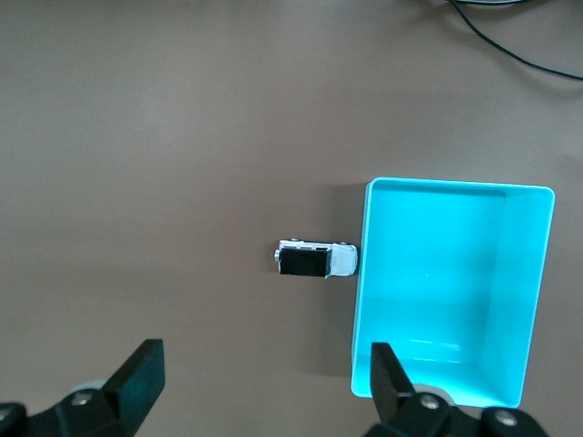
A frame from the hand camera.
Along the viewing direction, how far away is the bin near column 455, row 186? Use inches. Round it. Maybe 20 inches.
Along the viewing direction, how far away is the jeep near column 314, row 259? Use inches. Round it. Maybe 21 inches.
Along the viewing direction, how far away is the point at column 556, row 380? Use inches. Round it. Maybe 23 inches.
